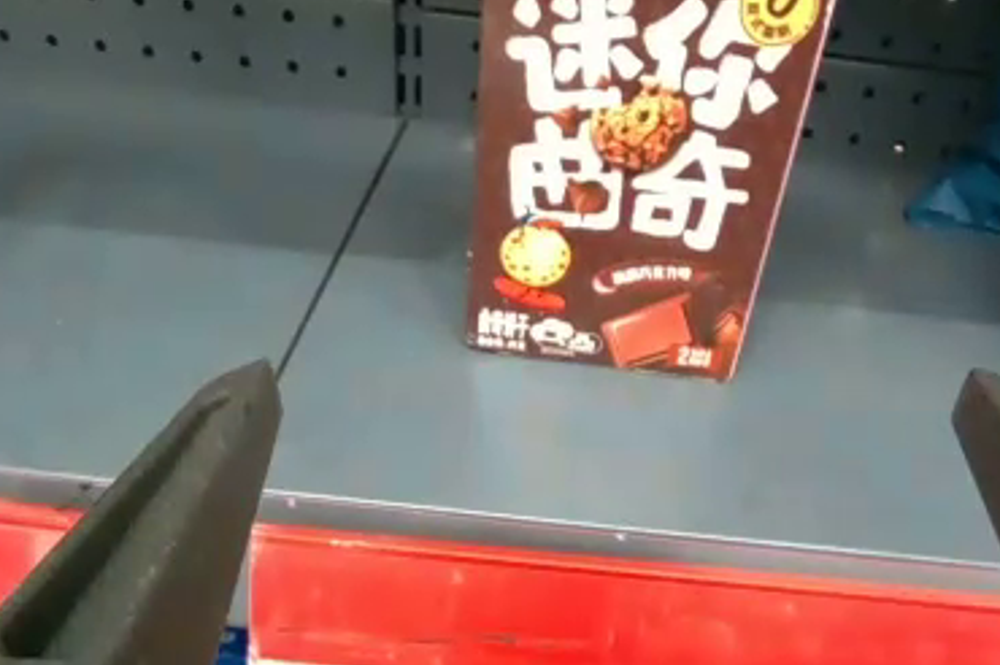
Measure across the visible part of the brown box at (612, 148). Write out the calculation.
True size ≈ 9.2 cm
Endpoints: (479, 141), (789, 158)
Size in pixels = sqrt((789 - 479)^2 + (158 - 141)^2) = 310 px
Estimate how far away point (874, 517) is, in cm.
25.4
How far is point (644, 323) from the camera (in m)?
0.293
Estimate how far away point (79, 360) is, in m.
0.271
